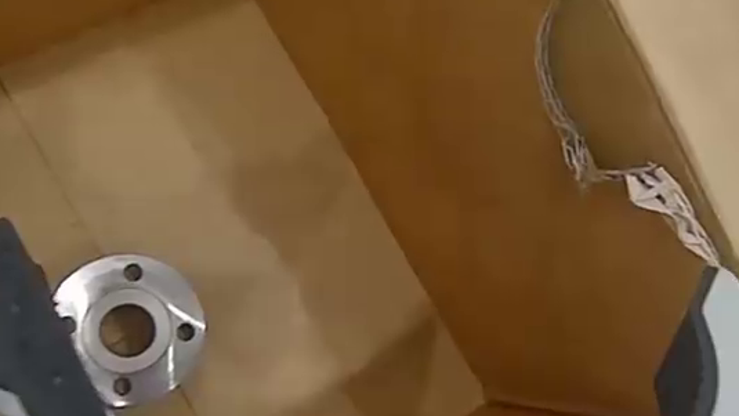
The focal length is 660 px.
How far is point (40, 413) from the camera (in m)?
0.09
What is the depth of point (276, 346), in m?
0.28
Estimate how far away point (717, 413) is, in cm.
9.1
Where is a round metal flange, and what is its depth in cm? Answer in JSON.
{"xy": [134, 314], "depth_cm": 24.8}
